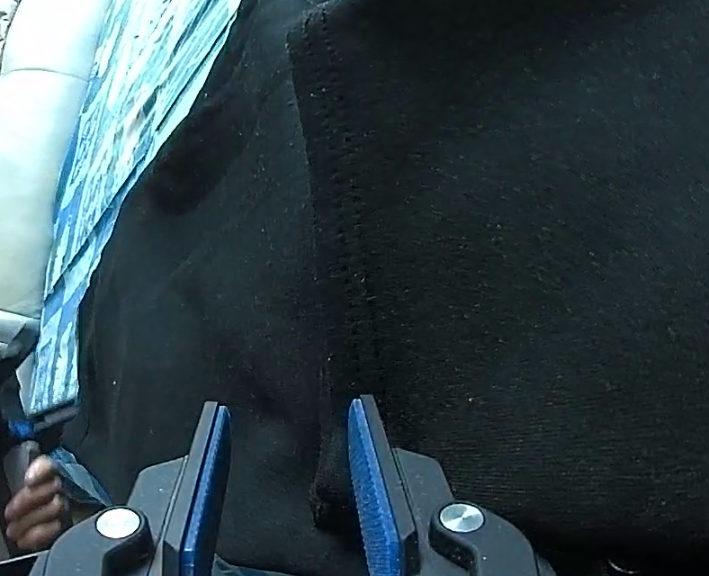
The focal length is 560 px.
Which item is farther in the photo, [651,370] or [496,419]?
[496,419]

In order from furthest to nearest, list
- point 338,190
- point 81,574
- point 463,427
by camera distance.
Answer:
point 338,190, point 463,427, point 81,574

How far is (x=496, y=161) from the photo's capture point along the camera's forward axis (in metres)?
0.106

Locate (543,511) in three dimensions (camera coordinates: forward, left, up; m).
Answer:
(0.085, -0.033, -0.038)

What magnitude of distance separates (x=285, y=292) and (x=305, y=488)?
0.057 m

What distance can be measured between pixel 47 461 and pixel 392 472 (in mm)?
352

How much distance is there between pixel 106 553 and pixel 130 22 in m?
1.049

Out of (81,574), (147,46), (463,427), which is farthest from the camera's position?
(147,46)

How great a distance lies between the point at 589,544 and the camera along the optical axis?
0.077 m

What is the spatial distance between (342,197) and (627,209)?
72mm

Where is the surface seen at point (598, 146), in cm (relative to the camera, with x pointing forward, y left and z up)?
(8.8, -4.3, 2.4)

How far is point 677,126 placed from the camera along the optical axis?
75mm

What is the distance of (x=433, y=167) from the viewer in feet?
0.386

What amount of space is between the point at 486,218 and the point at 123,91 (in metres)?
0.743

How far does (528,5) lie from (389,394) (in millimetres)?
87

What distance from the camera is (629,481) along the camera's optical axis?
0.243 feet

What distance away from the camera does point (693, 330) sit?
0.071 meters

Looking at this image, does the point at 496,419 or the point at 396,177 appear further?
the point at 396,177

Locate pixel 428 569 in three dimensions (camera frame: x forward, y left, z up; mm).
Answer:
(72, -11, -40)

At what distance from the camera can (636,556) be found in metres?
0.070

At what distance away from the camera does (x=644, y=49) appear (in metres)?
0.080

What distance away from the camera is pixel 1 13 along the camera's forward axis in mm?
1092

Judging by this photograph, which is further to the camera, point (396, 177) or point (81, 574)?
point (396, 177)
